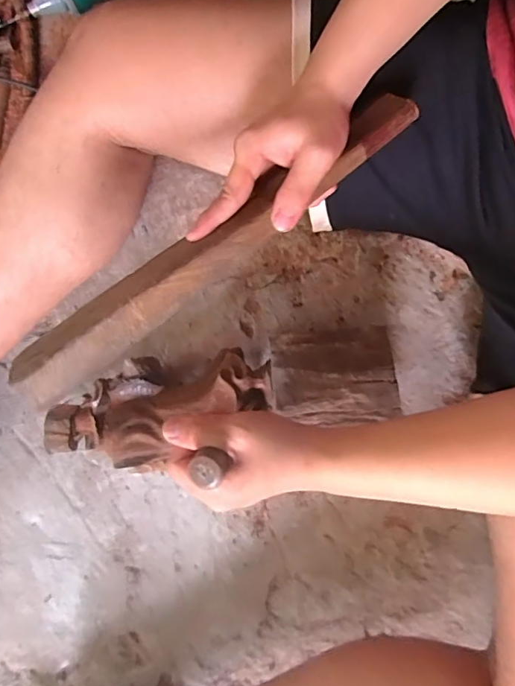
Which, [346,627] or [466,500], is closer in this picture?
[466,500]

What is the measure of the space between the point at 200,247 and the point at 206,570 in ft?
1.252

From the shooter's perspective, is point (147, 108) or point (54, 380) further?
point (147, 108)

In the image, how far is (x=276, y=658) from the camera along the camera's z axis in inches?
23.12

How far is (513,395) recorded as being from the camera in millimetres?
356

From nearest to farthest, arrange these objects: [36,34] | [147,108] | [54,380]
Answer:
[54,380], [147,108], [36,34]

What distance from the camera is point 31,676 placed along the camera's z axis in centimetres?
55.6

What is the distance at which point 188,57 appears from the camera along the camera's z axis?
382 mm

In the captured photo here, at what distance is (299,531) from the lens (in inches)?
22.96

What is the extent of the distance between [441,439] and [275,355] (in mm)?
178

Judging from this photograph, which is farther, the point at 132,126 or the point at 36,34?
the point at 36,34

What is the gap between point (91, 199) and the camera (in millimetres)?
446

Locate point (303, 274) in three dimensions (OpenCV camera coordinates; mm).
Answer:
(55, -87, 576)

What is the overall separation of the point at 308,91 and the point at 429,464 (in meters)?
0.272

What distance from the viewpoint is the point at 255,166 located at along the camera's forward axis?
0.331 m

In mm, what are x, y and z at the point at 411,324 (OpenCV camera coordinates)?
(182, -29, 583)

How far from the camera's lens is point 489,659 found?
0.480m

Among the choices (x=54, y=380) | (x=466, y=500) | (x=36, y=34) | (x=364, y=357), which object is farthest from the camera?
(x=36, y=34)

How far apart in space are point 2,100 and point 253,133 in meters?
0.390

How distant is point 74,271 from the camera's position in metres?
0.482

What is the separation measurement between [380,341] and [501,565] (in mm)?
210

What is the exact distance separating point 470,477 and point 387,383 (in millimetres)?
130

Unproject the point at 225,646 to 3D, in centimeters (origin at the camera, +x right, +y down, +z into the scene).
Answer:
(-3.5, 30.8, 57.7)
